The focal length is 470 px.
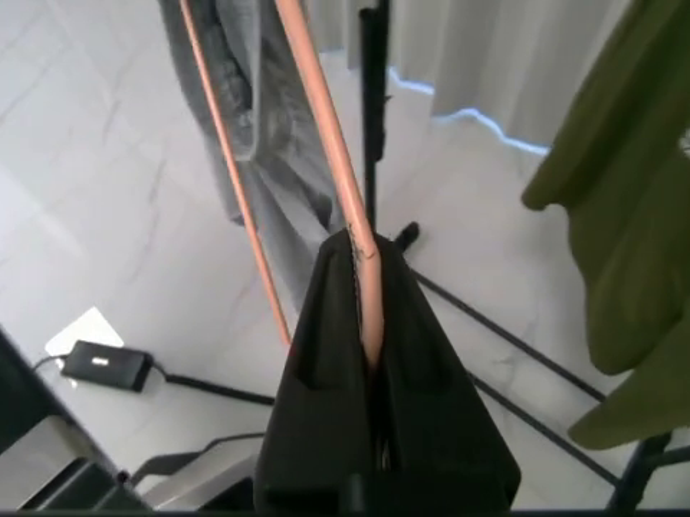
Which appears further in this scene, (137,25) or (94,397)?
(137,25)

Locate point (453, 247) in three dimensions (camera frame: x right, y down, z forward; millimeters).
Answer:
(299, -32, 1318)

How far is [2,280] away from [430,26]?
1491mm

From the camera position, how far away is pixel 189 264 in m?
1.310

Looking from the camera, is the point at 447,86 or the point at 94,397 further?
the point at 447,86

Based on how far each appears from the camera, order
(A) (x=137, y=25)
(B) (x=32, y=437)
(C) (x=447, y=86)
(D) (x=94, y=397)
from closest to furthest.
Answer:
(B) (x=32, y=437)
(D) (x=94, y=397)
(C) (x=447, y=86)
(A) (x=137, y=25)

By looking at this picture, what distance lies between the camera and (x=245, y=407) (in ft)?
3.626

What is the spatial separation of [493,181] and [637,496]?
866 mm

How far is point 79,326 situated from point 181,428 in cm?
42.4

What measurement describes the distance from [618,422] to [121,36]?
2.147 meters

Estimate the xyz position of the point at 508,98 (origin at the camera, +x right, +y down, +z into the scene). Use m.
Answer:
(0.485, -0.483, 1.414)

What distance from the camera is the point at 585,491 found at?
100.4 cm

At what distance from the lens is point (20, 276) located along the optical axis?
1.295 meters

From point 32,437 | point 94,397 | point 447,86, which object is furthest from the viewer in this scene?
point 447,86

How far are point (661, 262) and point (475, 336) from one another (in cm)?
67.0

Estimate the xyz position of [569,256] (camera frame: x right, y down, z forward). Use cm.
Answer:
(60.5, -0.7, 128.8)

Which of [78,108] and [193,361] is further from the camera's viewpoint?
[78,108]

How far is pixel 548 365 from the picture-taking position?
3.711ft

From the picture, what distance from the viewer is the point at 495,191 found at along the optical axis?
4.626 feet

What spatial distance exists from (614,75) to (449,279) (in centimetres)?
74.8

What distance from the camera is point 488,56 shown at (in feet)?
4.492

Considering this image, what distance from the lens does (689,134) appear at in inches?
19.04

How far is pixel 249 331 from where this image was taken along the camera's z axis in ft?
3.954
